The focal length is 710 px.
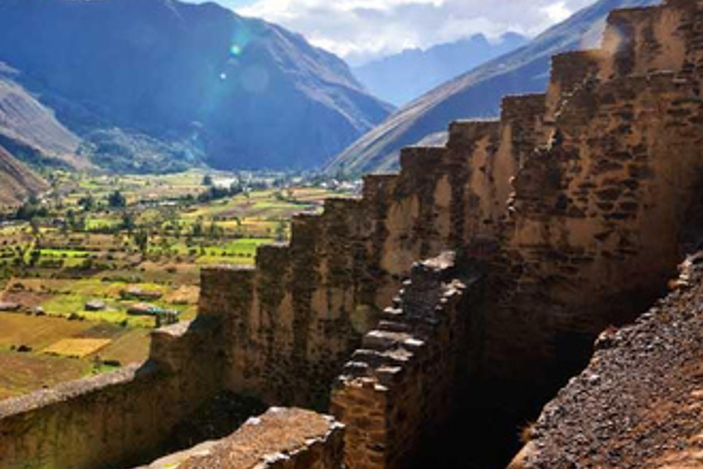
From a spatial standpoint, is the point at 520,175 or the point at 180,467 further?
the point at 520,175

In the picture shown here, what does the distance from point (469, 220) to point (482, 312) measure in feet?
6.97

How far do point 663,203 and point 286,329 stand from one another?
307 inches

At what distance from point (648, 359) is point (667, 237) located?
539 centimetres

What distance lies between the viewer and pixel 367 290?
1604cm

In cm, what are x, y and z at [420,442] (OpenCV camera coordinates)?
(94, 326, 1194)

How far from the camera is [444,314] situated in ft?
40.6

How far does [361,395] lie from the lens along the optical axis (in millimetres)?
10507

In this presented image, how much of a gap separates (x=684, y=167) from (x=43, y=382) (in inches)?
2119

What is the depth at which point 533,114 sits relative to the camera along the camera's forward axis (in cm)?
1560

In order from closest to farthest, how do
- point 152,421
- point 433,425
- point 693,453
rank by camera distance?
1. point 693,453
2. point 433,425
3. point 152,421

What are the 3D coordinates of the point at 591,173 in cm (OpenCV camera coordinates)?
(402, -112, 1367)

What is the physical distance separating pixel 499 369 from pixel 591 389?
17.8ft

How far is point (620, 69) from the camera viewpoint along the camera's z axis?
1644 centimetres

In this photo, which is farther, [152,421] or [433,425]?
[152,421]

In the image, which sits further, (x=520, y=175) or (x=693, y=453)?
(x=520, y=175)

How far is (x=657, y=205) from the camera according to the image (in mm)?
13669

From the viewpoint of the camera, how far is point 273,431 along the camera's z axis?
28.5 ft

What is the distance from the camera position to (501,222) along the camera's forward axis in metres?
14.7

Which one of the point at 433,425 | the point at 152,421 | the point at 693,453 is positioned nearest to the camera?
the point at 693,453

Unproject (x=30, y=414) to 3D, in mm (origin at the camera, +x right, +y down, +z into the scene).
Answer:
(-5888, 3323, 12235)

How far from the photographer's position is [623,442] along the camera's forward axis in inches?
280

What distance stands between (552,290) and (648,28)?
6.31 metres
